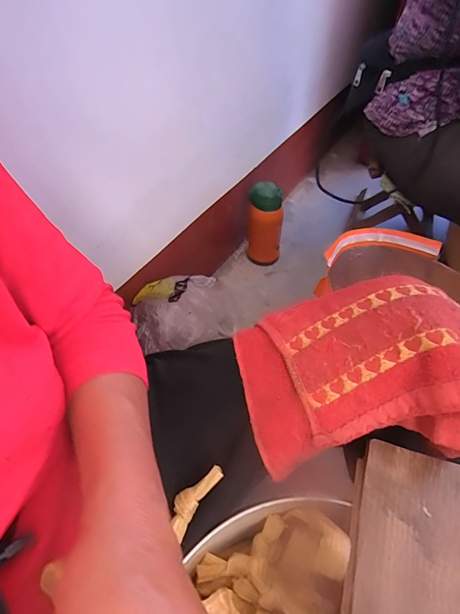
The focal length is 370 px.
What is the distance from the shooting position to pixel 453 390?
27.4 centimetres

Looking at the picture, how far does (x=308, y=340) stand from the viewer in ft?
1.059

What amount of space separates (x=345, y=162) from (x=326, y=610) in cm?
121.3

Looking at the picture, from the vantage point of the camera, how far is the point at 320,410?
0.308 metres

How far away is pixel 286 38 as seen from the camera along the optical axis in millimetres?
580

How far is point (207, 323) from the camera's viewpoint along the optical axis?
729 mm

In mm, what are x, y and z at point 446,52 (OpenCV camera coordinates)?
(340, -399, 582)

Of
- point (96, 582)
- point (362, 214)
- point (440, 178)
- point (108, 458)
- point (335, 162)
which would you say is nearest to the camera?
point (96, 582)

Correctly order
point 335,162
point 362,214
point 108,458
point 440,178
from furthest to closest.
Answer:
point 335,162 → point 362,214 → point 440,178 → point 108,458

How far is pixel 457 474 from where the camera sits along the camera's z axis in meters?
0.334

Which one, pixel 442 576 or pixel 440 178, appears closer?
pixel 442 576

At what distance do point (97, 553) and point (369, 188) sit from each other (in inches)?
45.93

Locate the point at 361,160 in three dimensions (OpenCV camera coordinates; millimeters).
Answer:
(407, -455, 1152)

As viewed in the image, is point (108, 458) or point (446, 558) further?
point (446, 558)

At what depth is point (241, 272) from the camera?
0.941m

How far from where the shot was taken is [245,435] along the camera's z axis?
33.3 cm

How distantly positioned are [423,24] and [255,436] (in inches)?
28.14

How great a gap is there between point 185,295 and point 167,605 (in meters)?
0.527

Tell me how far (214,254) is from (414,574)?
2.410 feet

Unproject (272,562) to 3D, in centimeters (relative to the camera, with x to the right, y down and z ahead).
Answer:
(4.3, 25.9, 37.6)

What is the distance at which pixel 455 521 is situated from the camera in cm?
31.3

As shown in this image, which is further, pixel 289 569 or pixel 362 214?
pixel 362 214

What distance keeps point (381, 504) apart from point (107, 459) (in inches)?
9.70
